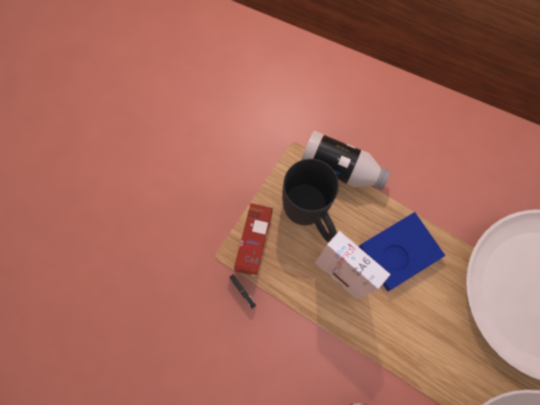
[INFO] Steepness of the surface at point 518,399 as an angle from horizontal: 54 degrees
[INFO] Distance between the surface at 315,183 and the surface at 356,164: 2.6 inches
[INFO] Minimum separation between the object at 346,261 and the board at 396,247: 0.8 inches
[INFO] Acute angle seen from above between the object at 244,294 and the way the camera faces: 41 degrees
